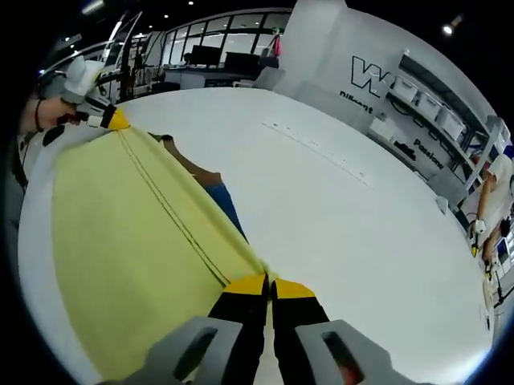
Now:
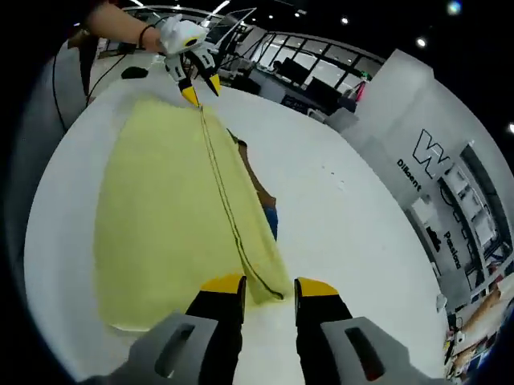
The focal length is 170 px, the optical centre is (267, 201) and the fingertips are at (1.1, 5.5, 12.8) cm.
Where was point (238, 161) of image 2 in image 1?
[166, 156]
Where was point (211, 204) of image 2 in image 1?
[152, 214]
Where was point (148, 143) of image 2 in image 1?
[79, 188]
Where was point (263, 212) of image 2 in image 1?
[208, 195]
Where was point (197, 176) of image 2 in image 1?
[129, 193]
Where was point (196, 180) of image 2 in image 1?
[130, 197]
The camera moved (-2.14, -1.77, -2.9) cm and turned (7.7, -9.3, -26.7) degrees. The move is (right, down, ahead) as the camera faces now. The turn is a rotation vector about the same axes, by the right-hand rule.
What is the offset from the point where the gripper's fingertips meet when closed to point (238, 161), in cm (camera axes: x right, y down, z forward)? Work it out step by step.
In image 1: (166, 156)
Lens distortion: too large to triangulate
Depth ~ 23.6 cm
Right of the camera = (x - centre x) * depth / focal length = (238 - 267) * 23.6 / 170 = -4.0 cm
Down from the camera = (y - centre y) * depth / focal length = (161 - 201) * 23.6 / 170 = -5.6 cm
Offset = (right, down, depth) - fingertips = (-4.0, -5.6, 23.6) - (1.1, 5.5, 12.8) = (-5.1, -11.1, 10.8) cm
Would the fingertips close on that exact spot? no
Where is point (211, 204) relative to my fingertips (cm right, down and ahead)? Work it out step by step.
In image 1: (152, 214)
Lens distortion: too large to triangulate
Depth ~ 16.8 cm
Right of the camera ~ -5.7 cm
Down from the camera ~ 0.4 cm
Offset = (right, down, depth) - fingertips = (-5.7, 0.4, 16.8) - (1.1, 5.5, 12.8) = (-6.8, -5.1, 4.0) cm
Would the fingertips close on that exact spot? no
